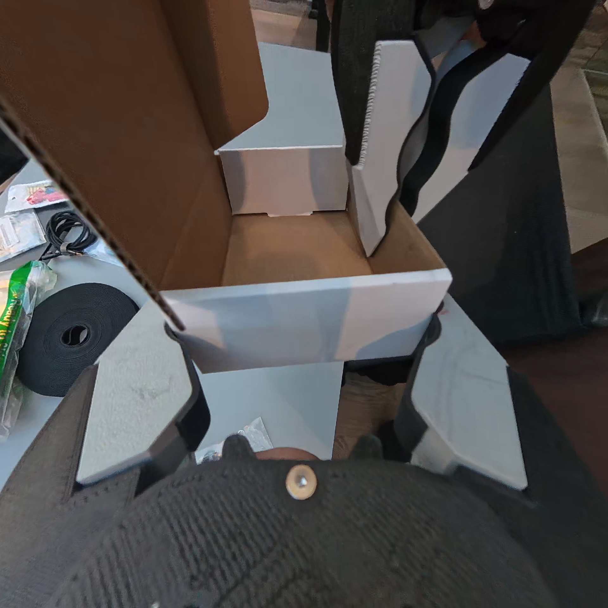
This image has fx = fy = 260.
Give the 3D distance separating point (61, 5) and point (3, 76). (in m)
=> approx. 0.033 metres
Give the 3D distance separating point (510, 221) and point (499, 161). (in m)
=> approx. 0.100 metres
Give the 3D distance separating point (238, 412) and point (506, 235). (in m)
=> approx. 0.418 metres
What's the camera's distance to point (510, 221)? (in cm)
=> approx. 25.7 centimetres
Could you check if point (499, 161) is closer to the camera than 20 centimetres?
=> no
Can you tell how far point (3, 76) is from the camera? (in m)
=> approx. 0.045 metres
